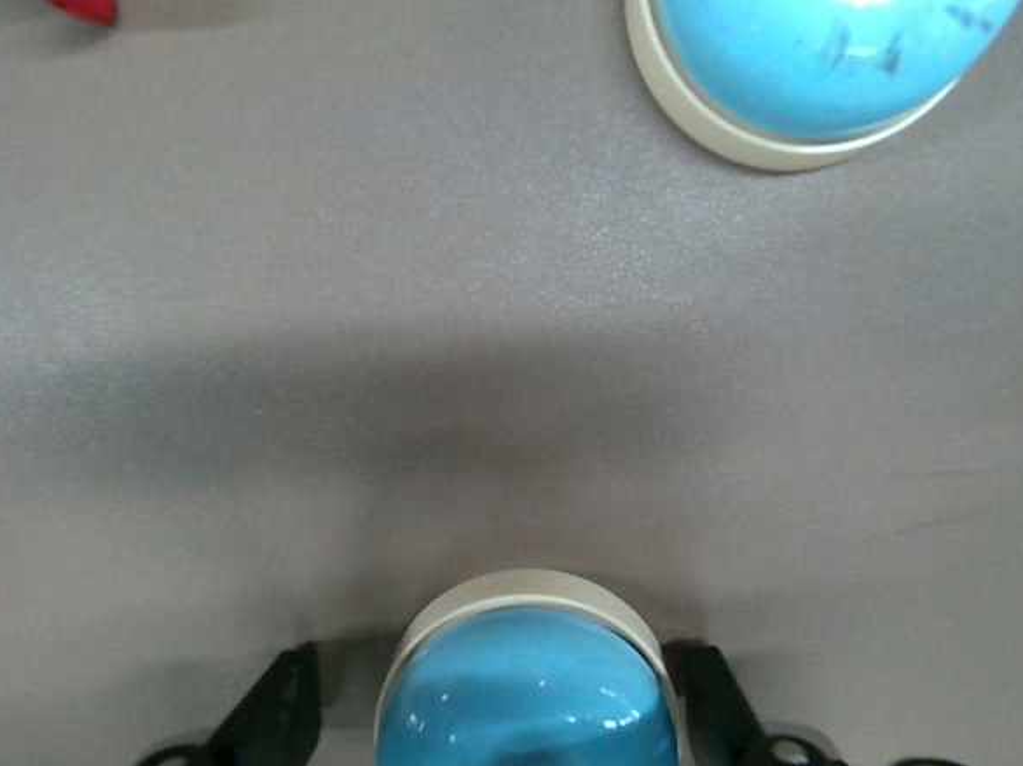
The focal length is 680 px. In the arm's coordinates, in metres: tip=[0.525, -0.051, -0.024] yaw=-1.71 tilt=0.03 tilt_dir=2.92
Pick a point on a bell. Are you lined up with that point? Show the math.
Bell: at (526, 721)
Where the gripper would land: (500, 665)
Error right in the picture: about 0.008 m
Error up in the picture: about 0.015 m (measured parallel to the ground, though from here the point appears below the landing spot)
Picture right, in the arm's axes = (cos(yaw), sin(yaw)) = (cos(-1.71), sin(-1.71)) = (-0.139, -0.990)
Picture up, in the arm's axes = (-sin(yaw), cos(yaw)) = (0.990, -0.139)
Move = error right * picture right + error up * picture up = 0.008 * (-0.139, -0.990) + 0.015 * (0.990, -0.139) = (0.014, -0.010) m
New position = tip + move = (0.525, -0.051) + (0.014, -0.010) = (0.539, -0.061) m
Distance to move = sqrt(0.014^2 + (-0.010)^2) = 0.017 m
Lined up (within 0.02 m)? 0.017 < 0.02, so yes
